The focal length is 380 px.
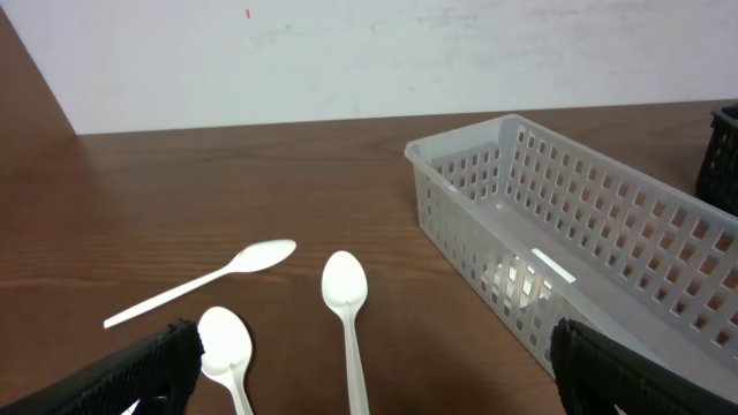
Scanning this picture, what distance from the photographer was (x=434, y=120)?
585 mm

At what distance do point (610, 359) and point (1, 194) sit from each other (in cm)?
68.8

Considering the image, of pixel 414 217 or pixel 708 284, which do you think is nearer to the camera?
pixel 708 284

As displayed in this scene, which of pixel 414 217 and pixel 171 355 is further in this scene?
pixel 414 217

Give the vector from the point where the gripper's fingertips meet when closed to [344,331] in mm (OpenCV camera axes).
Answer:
(-20, 61, 191)

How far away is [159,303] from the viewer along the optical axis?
12.57 inches

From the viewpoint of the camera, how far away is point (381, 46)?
21.19 inches

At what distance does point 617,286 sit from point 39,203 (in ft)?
2.121

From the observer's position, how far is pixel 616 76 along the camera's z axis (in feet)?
1.823

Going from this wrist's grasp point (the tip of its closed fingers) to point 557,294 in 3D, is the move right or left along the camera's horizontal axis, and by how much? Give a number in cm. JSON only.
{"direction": "right", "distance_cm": 10.5}

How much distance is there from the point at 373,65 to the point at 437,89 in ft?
0.347

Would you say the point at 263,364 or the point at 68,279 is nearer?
the point at 263,364

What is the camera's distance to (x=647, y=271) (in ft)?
0.917

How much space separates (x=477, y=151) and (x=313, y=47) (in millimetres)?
318

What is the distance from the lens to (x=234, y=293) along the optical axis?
32.4 centimetres

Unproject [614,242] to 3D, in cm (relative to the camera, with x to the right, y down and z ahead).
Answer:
(19.4, 2.8, 29.7)

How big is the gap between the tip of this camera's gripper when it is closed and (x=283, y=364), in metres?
0.199

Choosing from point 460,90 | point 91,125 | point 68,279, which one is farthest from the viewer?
point 91,125

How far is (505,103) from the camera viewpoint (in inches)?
23.07

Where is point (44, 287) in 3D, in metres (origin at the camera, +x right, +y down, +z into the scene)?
(-0.306, 0.074, 0.346)

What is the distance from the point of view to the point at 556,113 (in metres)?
0.577

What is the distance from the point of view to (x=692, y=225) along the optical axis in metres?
0.240

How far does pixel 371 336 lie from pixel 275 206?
206 millimetres

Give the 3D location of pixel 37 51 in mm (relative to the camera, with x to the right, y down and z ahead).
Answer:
(-504, -236, 559)

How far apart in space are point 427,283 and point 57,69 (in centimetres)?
65.6

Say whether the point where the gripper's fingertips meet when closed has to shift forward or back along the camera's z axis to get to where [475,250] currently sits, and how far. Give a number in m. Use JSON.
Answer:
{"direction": "forward", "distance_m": 0.186}

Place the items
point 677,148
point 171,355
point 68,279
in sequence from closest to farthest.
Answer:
1. point 171,355
2. point 68,279
3. point 677,148
